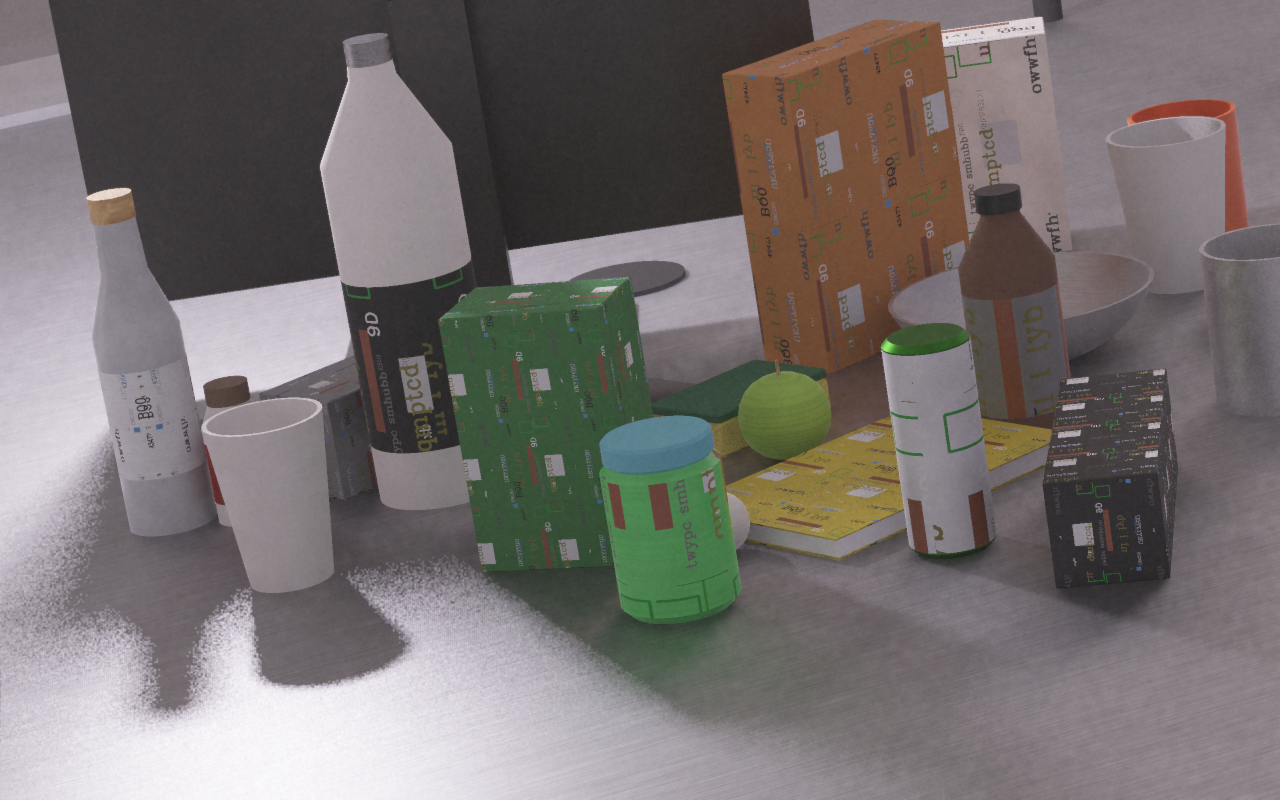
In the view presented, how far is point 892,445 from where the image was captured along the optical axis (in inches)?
97.00

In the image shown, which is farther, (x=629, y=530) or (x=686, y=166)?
(x=686, y=166)

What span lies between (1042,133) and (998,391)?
1.516 feet

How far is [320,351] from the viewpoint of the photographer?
2.97 metres

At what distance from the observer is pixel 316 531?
240.8 centimetres

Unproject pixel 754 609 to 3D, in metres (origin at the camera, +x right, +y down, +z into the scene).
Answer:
(0.067, 0.123, 2.245)

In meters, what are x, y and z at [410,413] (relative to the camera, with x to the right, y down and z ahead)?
(-0.151, 0.009, 2.513)

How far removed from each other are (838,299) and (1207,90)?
0.79m

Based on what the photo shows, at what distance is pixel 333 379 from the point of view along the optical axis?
2.61 metres

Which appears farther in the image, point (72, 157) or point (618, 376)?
point (72, 157)

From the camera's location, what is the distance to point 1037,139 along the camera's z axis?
2.89 metres

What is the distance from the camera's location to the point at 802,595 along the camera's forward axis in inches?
88.81

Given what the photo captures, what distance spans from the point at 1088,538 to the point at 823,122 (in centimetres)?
56.1

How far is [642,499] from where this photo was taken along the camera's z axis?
2.22 meters

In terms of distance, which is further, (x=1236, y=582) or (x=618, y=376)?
(x=618, y=376)

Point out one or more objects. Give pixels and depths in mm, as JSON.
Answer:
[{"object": "box", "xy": [1111, 479], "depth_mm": 2174}]

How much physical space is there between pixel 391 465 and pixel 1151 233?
23.38 inches

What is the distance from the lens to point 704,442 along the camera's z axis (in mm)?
2224
